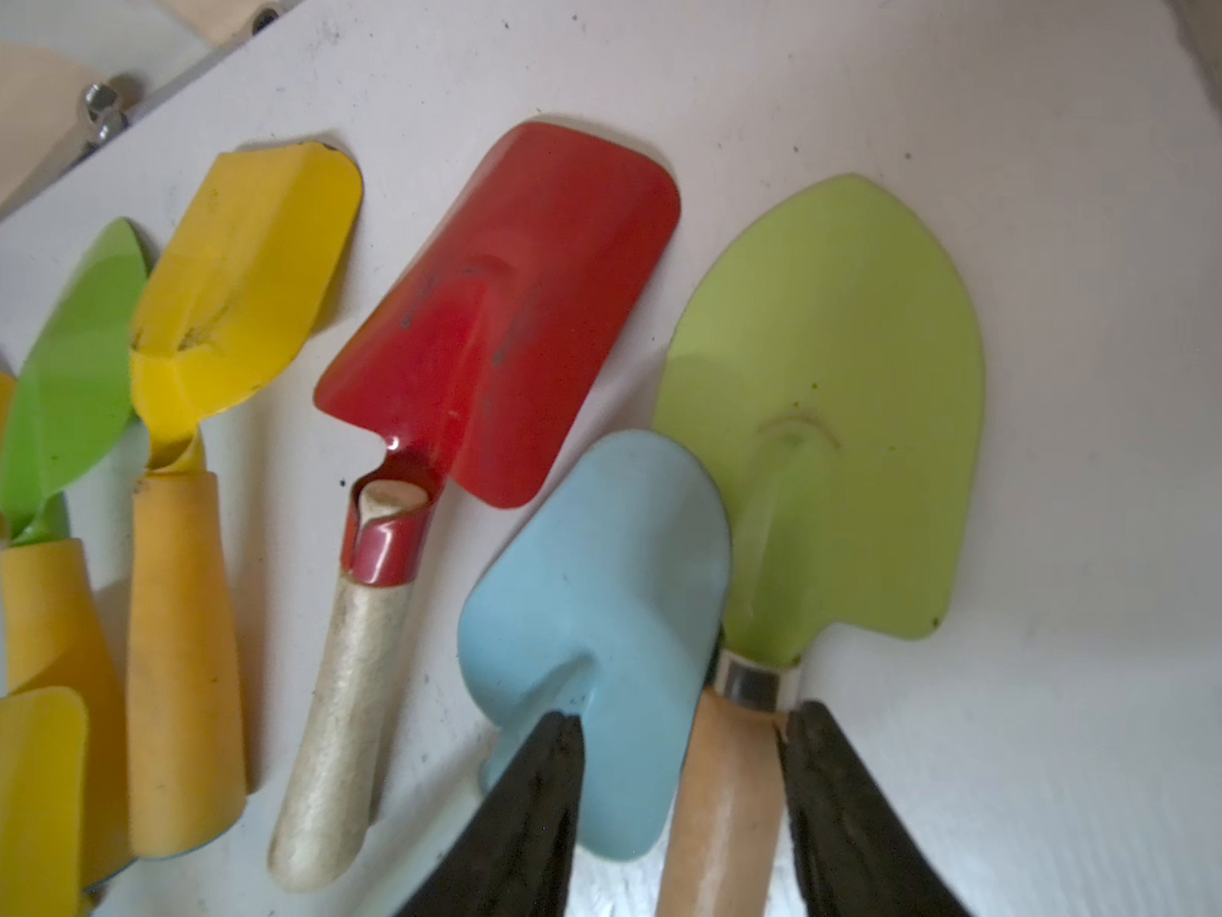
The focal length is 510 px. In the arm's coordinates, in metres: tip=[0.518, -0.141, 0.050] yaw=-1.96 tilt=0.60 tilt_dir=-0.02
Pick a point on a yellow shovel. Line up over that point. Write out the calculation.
Yellow shovel: pixel (241, 275)
Where the gripper would land: (687, 720)
Gap right in the image ≈ -0.128 m
Gap up in the image ≈ 0.100 m
Image right, in the arm's axes = (cos(yaw), sin(yaw)) = (cos(-1.96), sin(-1.96)) = (-0.379, -0.925)
Image up, in the arm's axes = (-sin(yaw), cos(yaw)) = (0.925, -0.379)
Move = gap right × image right + gap up × image up = -0.128 × (-0.379, -0.925) + 0.100 × (0.925, -0.379) = (0.141, 0.081) m
Target = tip + move = (0.518, -0.141) + (0.141, 0.081) = (0.659, -0.060) m
Length of the move = √(0.141² + 0.081²) = 0.163 m
Already lined up (within 0.02 m)? 0.163 ≥ 0.02, so no
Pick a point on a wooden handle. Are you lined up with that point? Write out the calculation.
Wooden handle: pixel (185, 717)
Where the gripper would land: (687, 720)
Gap right in the image ≈ -0.145 m
Gap up in the image ≈ -0.016 m
Image right, in the arm's axes = (cos(yaw), sin(yaw)) = (cos(-1.96), sin(-1.96)) = (-0.379, -0.925)
Image up, in the arm's axes = (-sin(yaw), cos(yaw)) = (0.925, -0.379)
Move = gap right × image right + gap up × image up = -0.145 × (-0.379, -0.925) + (-0.016) × (0.925, -0.379) = (0.040, 0.140) m
Target = tip + move = (0.518, -0.141) + (0.040, 0.140) = (0.558, -0.001) m
Length of the move = √(0.040² + 0.140²) = 0.146 m
Lined up (within 0.02 m)? 0.146 ≥ 0.02, so no
